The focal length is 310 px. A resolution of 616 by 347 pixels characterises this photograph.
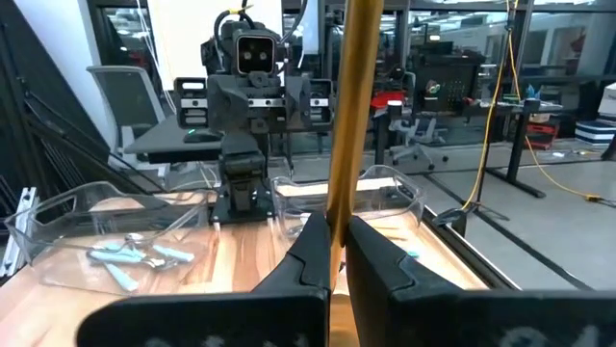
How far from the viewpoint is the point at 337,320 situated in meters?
0.40

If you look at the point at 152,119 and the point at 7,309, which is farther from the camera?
the point at 152,119

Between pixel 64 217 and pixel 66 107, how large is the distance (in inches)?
110.51

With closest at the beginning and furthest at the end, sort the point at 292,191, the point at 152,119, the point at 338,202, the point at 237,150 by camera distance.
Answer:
1. the point at 338,202
2. the point at 237,150
3. the point at 292,191
4. the point at 152,119

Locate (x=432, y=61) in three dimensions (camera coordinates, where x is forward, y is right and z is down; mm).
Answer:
(2138, 816, -767)

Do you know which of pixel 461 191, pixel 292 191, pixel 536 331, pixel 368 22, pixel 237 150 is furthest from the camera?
pixel 461 191

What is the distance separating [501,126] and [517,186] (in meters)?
0.92

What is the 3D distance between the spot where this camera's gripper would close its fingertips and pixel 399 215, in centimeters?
58.1

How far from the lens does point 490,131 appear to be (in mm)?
2465

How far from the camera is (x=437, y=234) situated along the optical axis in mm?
592

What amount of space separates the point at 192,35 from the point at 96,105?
124.3 cm

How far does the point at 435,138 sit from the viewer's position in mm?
3598

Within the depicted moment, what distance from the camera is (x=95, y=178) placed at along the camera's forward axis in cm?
59.7

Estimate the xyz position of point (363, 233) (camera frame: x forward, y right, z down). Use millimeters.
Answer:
(87, 14, 17)

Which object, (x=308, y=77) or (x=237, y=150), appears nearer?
(x=308, y=77)

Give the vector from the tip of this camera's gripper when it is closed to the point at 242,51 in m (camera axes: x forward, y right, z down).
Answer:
(0.262, -0.097, -0.163)

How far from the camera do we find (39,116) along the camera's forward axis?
53.2 centimetres

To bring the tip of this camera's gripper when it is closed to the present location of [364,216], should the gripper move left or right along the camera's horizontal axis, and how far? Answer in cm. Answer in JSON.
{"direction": "right", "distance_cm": 9.6}

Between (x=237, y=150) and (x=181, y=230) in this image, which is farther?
(x=237, y=150)

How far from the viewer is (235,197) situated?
0.65m

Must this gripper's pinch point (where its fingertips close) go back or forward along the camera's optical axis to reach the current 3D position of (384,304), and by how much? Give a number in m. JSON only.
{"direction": "back", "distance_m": 0.047}

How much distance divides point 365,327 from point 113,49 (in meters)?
4.01

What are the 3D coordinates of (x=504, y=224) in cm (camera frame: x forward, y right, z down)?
(235.3, 145.1, 39.3)

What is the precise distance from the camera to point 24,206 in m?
0.55

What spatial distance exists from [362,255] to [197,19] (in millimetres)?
3066

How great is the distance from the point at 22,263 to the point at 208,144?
1.863 ft

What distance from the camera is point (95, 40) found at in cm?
300.7
